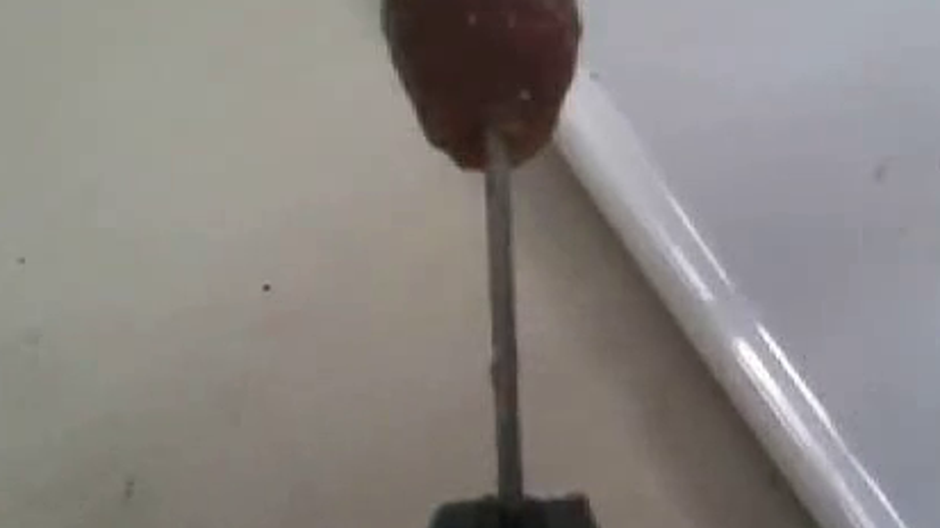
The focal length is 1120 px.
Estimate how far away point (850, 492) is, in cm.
24.2
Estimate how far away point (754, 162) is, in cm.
26.6
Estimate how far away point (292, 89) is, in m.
0.267
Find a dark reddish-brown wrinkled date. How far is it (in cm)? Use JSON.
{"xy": [481, 12], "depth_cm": 10.9}
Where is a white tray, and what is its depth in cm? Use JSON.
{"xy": [866, 5], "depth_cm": 28.0}
